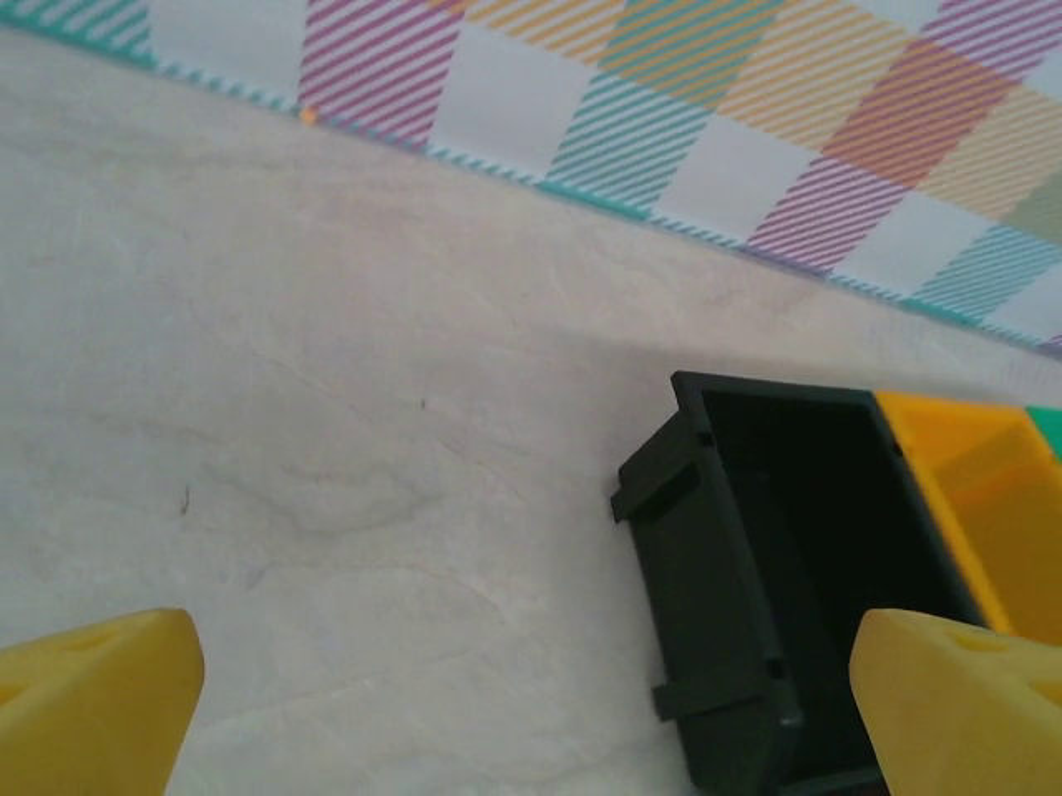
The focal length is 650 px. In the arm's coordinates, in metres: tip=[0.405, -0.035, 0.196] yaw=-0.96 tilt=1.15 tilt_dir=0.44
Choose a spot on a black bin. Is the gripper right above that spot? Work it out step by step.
Black bin: pixel (772, 504)
Where the gripper would land: below the picture
Error right in the picture ≈ 0.212 m
Error up in the picture ≈ 0.148 m
Picture right, in the arm's axes = (cos(yaw), sin(yaw)) = (cos(-0.96), sin(-0.96)) = (0.574, -0.819)
Picture up, in the arm's axes = (-sin(yaw), cos(yaw)) = (0.819, 0.574)
Move = error right × picture right + error up × picture up = 0.212 × (0.574, -0.819) + 0.148 × (0.819, 0.574) = (0.243, -0.089) m
New position = tip + move = (0.405, -0.035) + (0.243, -0.089) = (0.648, -0.124) m
Length of the move = √(0.243² + (-0.089)²) = 0.259 m
Lined up (within 0.02 m)? 0.259 ≥ 0.02, so no
